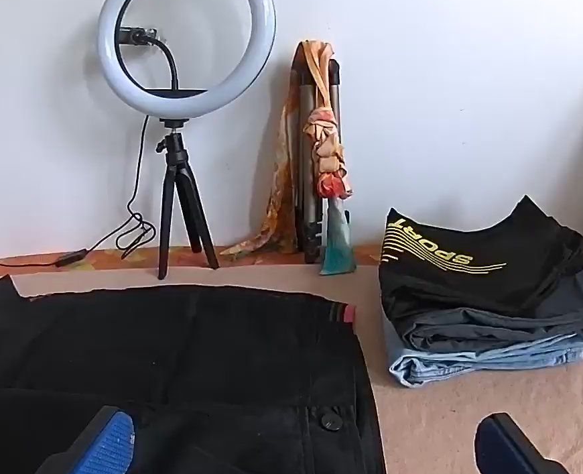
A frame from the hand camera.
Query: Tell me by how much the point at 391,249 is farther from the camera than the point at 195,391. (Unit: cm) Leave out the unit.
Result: 15.1
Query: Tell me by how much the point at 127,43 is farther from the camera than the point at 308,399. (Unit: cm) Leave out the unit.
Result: 18.1
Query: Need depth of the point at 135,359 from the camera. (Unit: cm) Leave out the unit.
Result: 39.8
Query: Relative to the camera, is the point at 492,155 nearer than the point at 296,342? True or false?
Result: false
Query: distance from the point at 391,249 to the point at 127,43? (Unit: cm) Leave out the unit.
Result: 46.5
